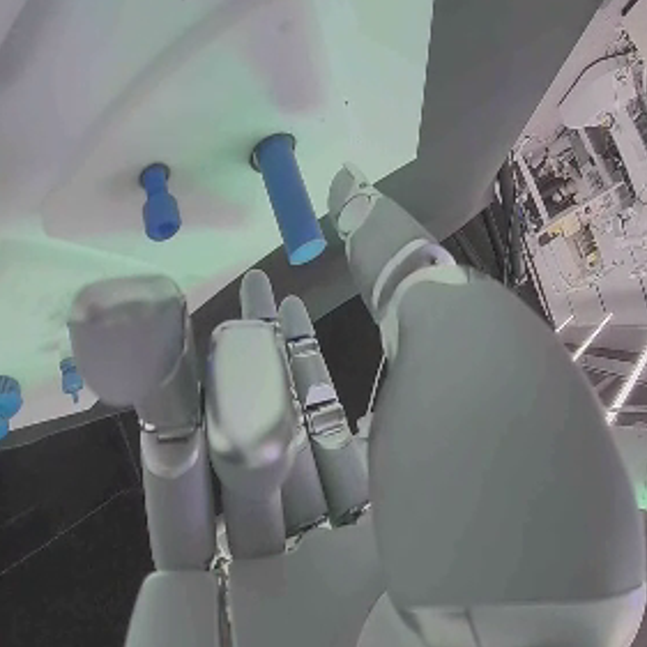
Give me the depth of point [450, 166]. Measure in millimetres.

~275 millimetres.

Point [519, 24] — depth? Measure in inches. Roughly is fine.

~5 inches.

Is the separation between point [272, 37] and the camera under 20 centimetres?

Yes.

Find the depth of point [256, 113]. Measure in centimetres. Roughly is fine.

~11 centimetres.

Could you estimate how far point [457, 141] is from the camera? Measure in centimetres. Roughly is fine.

~23 centimetres.

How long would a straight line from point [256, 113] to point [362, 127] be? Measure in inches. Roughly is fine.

~3 inches.

